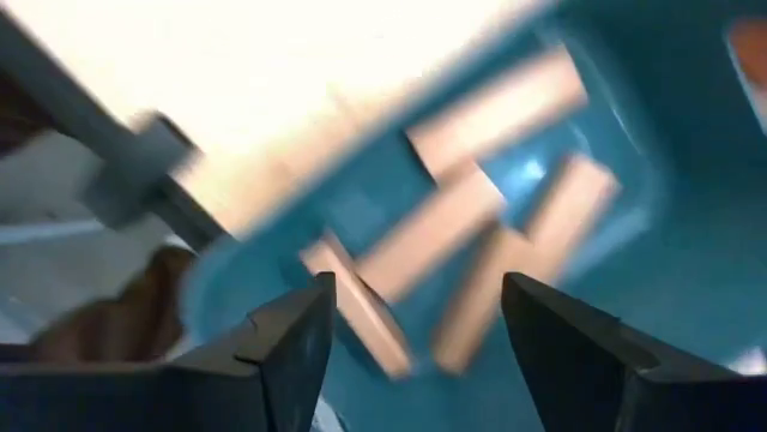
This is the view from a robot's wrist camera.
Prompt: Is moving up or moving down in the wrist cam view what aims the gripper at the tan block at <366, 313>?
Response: down

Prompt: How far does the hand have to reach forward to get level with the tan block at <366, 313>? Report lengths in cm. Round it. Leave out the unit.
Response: 6

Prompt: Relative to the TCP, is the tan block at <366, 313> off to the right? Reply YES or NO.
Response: NO

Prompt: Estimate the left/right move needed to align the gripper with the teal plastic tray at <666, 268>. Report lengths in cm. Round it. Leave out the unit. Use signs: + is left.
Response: -11

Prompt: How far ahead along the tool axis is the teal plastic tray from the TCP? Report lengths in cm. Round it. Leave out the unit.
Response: 6

